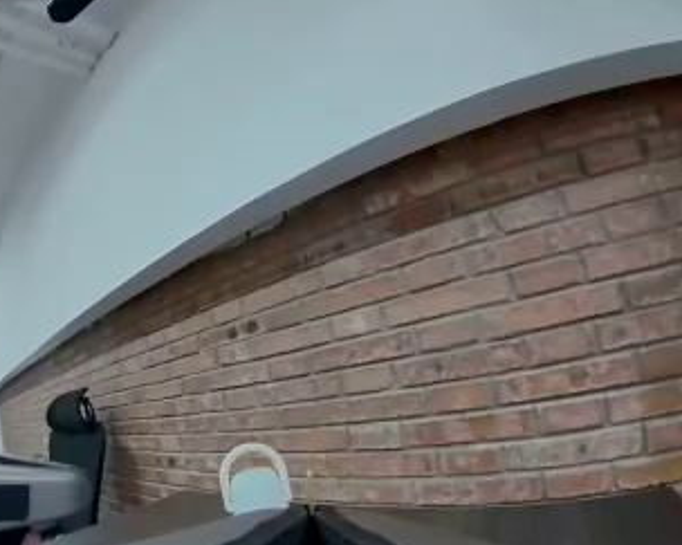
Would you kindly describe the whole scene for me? The view looks up at a reddish-brown brick wall with a smooth white surface above it, and the wide lens makes the lines appear slanted and curved. Along the bottom are a dark surface, a small pale object with a white loop, and the dark tips of what appears to be a gripper. A black upright object with a rounded top stands at the lower left.
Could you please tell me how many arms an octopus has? Eight
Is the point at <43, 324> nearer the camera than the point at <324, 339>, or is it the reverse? The point at <324, 339>.
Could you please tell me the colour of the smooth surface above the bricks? White, slightly bluish
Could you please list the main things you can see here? Brick wall, white overhang, black upright object, pale object with a white loop, dark surface, gripper tips
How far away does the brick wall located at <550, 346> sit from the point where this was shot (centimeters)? 50.3 cm.
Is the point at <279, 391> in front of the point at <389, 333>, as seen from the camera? No.
